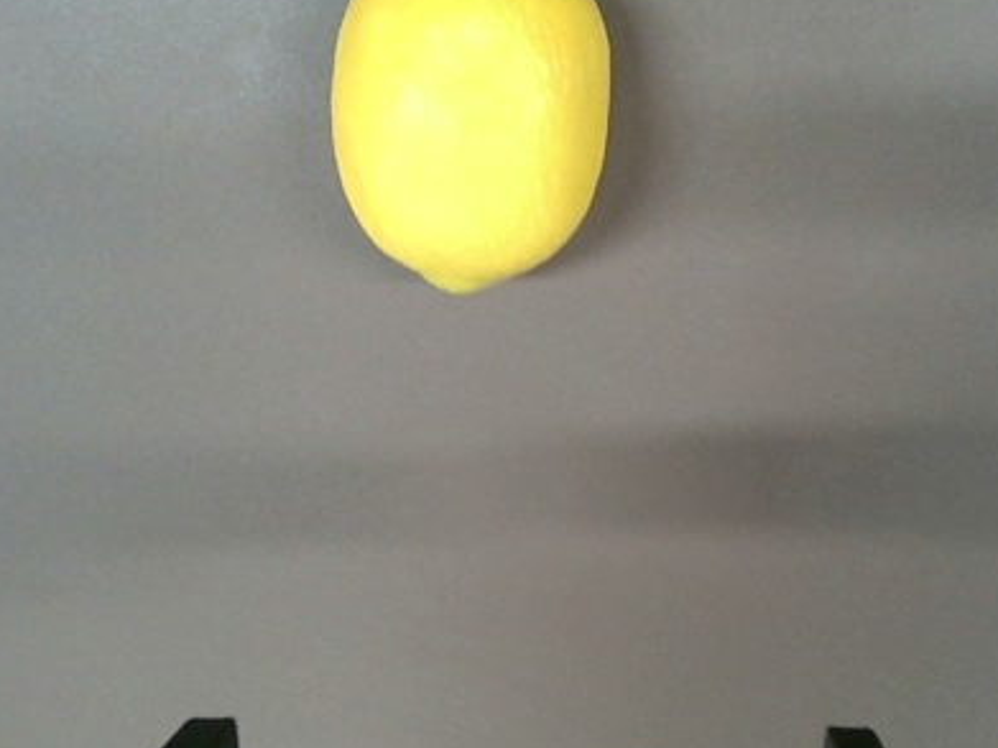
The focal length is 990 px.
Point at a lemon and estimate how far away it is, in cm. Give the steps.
Location: (470, 65)
Edge pixels: (333, 81), (608, 81)
Size in the image = 608 - 333 = 275 px
Real size ≈ 6.0 cm
Distance from the camera = focal length · real size / size in the image = 990 · 6.0 / 275 = 21.6 cm
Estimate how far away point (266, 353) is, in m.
0.280
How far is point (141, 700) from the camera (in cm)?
32.6
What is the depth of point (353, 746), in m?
0.327
